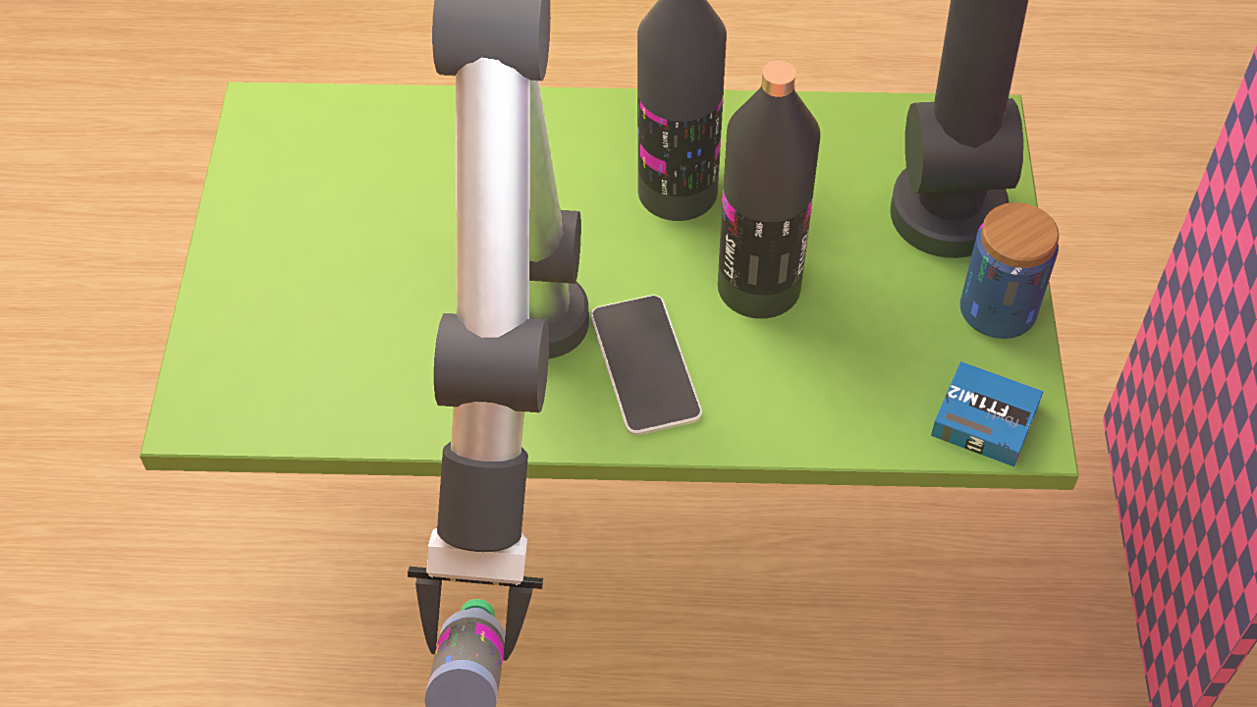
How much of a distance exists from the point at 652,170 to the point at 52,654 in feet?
3.69

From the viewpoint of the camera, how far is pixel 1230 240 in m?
1.91

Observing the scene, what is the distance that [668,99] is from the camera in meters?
1.64

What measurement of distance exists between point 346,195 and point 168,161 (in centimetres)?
106.7

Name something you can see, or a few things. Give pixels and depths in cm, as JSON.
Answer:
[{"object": "phone", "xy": [645, 365], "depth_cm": 166.5}, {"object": "bottle", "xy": [767, 197], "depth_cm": 155.4}]

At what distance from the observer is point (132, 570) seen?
231.4 centimetres

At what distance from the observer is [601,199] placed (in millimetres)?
1804

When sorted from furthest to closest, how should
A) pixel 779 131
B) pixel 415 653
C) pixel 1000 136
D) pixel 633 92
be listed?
pixel 415 653, pixel 633 92, pixel 1000 136, pixel 779 131

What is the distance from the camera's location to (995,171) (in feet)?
5.46

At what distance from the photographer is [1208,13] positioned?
2952 millimetres

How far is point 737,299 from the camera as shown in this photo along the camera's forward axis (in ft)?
5.56

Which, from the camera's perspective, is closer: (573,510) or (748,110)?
(748,110)

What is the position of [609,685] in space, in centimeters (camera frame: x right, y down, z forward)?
(-2.6, 44.5, 220.8)

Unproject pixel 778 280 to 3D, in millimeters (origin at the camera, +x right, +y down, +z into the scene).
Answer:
(151, -74, 1659)

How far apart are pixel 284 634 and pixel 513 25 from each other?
4.250ft

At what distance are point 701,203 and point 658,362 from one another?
207mm

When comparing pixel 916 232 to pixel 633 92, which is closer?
pixel 916 232

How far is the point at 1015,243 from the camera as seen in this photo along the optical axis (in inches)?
62.86
